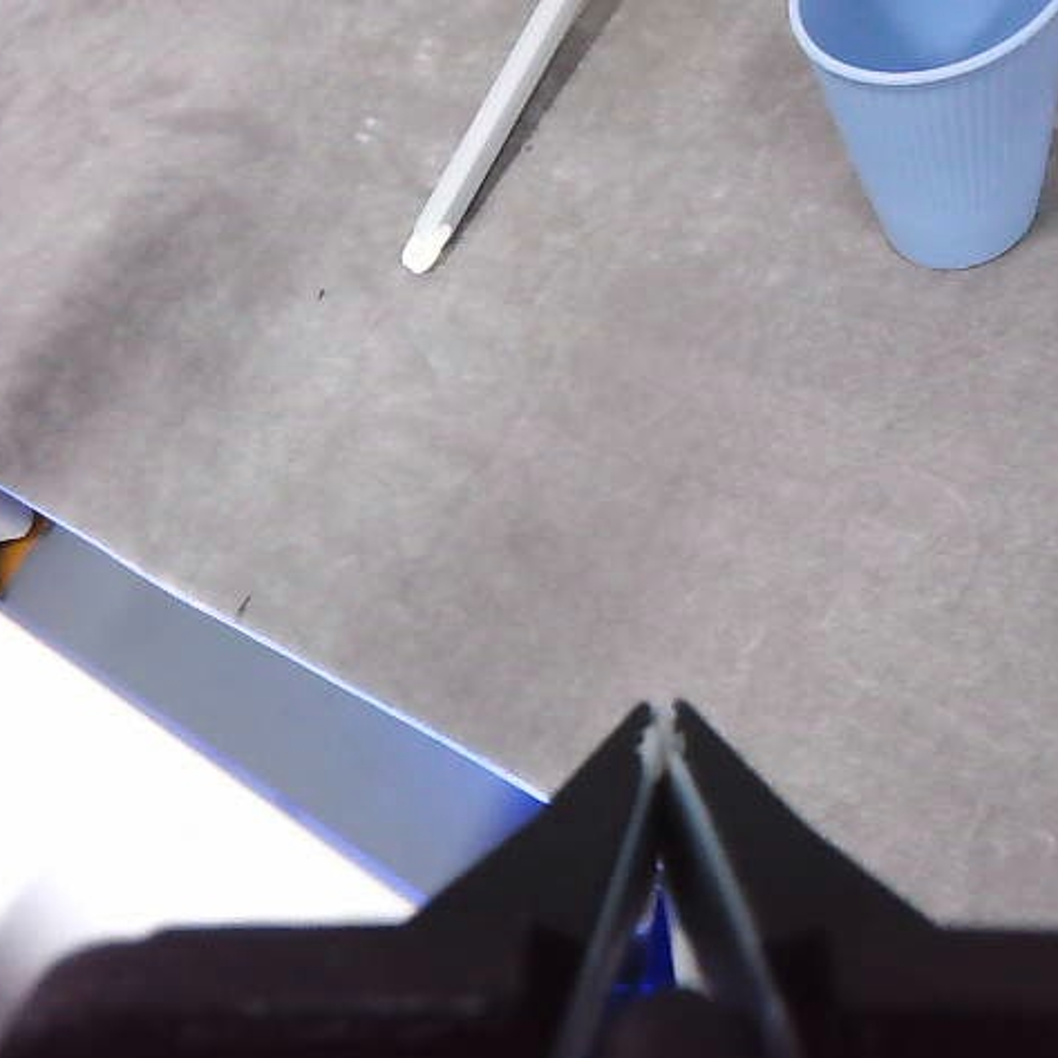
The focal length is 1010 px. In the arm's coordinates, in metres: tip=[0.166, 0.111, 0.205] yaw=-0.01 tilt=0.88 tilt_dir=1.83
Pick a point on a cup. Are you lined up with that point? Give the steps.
Cup: at (942, 88)
Where the gripper would land if lowered straight down: (858, 908)
Error right in the picture ≈ 0.053 m
Error up in the picture ≈ 0.202 m
Picture right, in the arm's axes = (cos(yaw), sin(yaw)) = (cos(-0.01), sin(-0.01)) = (1.000, -0.010)
Picture up, in the arm's axes = (-sin(yaw), cos(yaw)) = (0.010, 1.000)
Move = error right × picture right + error up × picture up = 0.053 × (1.000, -0.010) + 0.202 × (0.010, 1.000) = (0.055, 0.201) m
Goal = tip + move = (0.166, 0.111) + (0.055, 0.201) = (0.221, 0.312) m
Length of the move = √(0.055² + 0.201²) = 0.208 m
Lined up (within 0.02 m)? 0.208 ≥ 0.02, so no
